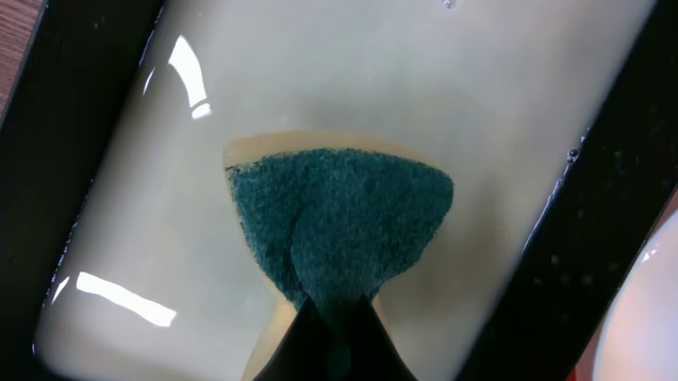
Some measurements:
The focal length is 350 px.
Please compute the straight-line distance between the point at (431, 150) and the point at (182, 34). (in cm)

10.5 centimetres.

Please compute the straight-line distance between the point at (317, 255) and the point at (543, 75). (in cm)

12.0 centimetres.

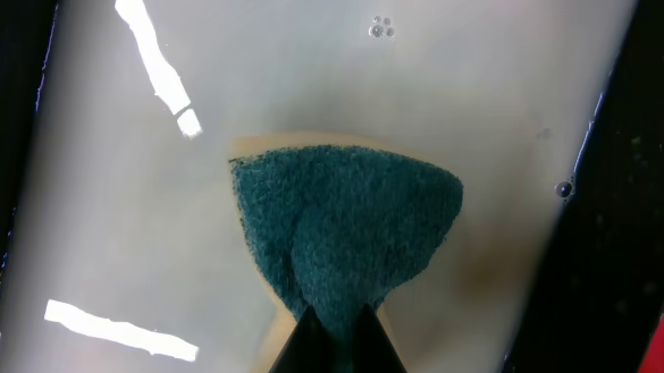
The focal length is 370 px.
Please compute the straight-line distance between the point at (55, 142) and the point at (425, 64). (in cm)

11.8 centimetres.

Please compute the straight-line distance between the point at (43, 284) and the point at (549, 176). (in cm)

17.2 centimetres.

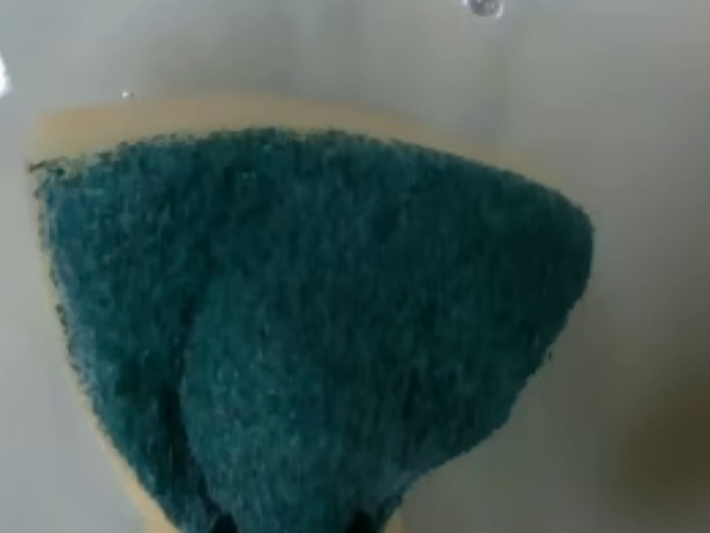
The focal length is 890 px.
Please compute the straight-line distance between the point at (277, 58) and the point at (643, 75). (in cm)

5.0 centimetres.

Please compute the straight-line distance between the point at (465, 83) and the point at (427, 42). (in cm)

0.8 centimetres.

